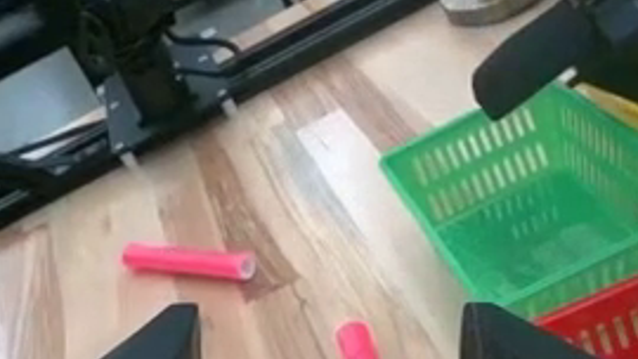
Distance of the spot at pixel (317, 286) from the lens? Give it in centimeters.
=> 47.4 cm
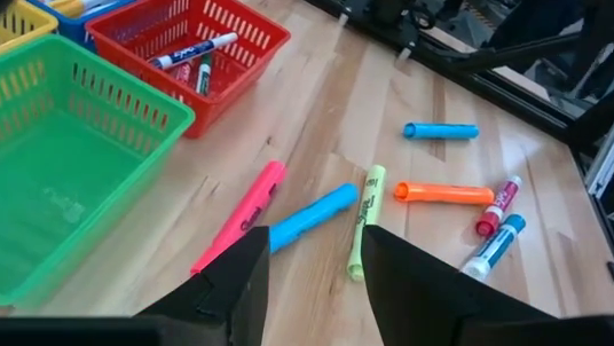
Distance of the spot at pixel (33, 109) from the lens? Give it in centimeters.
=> 24.2 cm
